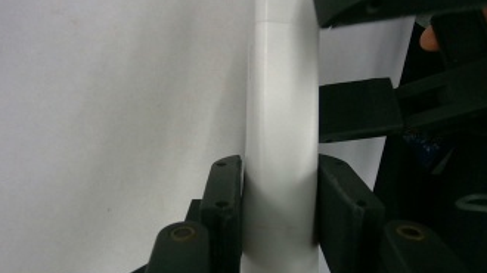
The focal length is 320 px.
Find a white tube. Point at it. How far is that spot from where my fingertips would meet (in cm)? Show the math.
Where the fingertips would meet: pixel (277, 181), depth: about 11.4 cm
White tube: pixel (279, 258), depth: about 7.7 cm
Ahead = object depth - fingertip depth = 7.7 - 11.4 = -3.7 cm
Right of the fingertips: about -0.3 cm
Down from the fingertips: about 1.7 cm
Straight-line distance = sqrt(ahead^2 + right^2 + down^2) = sqrt((-3.7)^2 + (-0.3)^2 + 1.7^2) = 4.1 cm
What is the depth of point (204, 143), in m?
0.170
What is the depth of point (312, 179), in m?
0.081
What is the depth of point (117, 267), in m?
0.156
